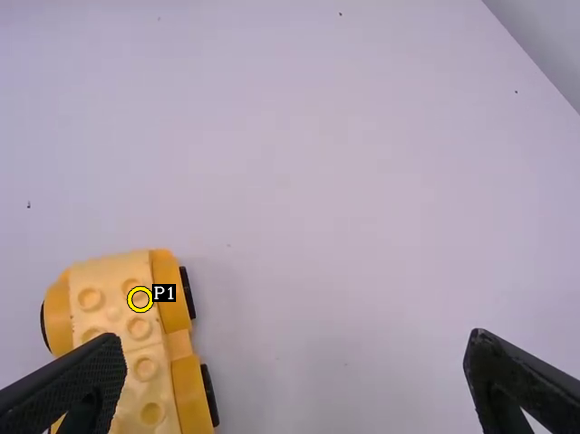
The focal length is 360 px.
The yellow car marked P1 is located 79 mm from the end effector's fingertips.
